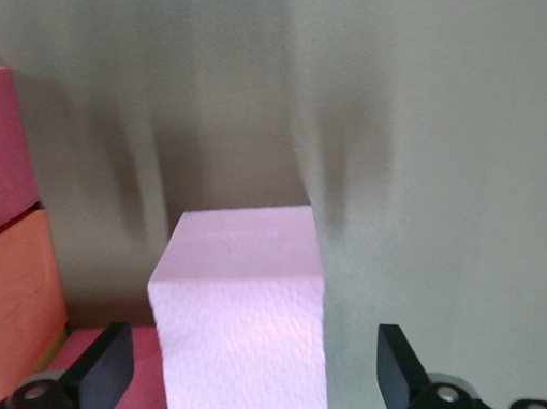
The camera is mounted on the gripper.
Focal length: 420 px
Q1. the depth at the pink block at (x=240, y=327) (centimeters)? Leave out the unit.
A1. 14.0

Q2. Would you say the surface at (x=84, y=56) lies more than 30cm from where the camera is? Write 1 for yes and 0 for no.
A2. 0

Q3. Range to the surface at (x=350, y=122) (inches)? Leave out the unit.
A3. 7.0

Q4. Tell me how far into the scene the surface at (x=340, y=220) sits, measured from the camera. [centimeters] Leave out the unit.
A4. 19.4

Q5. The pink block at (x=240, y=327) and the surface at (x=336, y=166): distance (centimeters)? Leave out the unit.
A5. 8.3

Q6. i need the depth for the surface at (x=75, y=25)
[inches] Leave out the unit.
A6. 6.4

